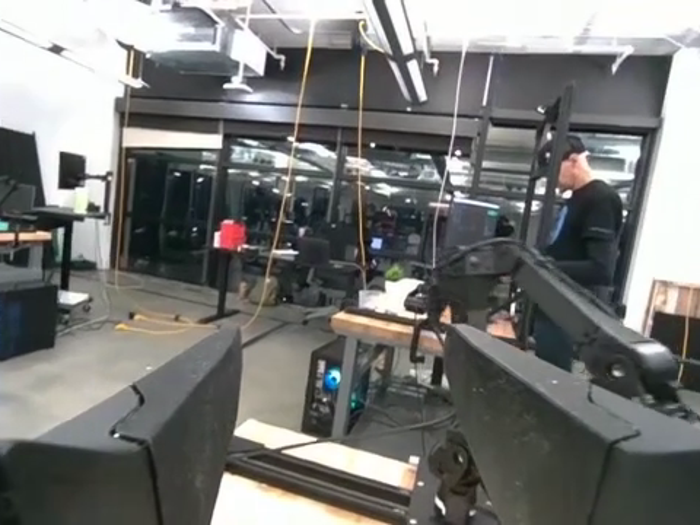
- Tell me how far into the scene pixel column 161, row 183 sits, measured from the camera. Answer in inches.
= 222.3
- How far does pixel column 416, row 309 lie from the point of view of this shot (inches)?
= 77.5
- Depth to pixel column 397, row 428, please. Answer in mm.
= 2405
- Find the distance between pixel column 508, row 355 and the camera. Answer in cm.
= 9.0
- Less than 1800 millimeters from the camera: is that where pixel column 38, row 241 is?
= no
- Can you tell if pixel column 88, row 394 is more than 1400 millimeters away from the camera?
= yes
